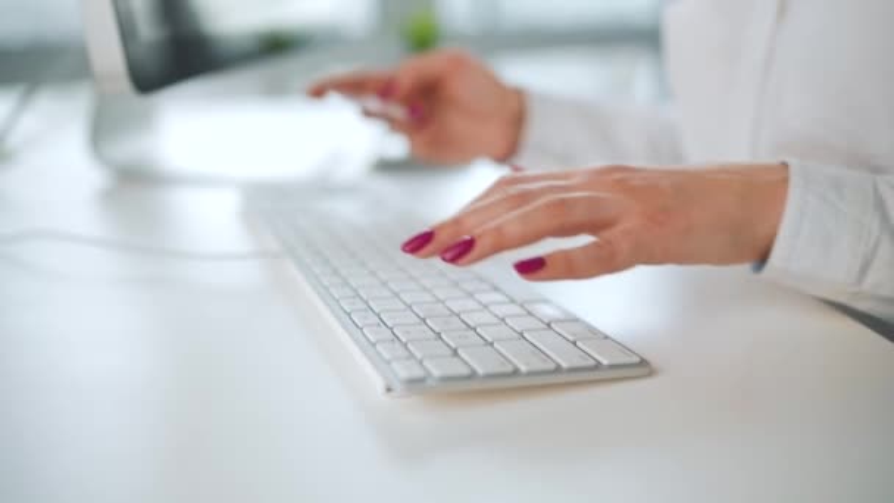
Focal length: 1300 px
Measured in 3D, the distance from the keyboard key at (560, 350) to the white keyboard at (433, 306) is 78 millimeters.
From the viewpoint of this photo, the keyboard key at (560, 350) is 585 millimeters away.
From the look of it, the white keyboard at (433, 306) is 634 millimeters from the camera.
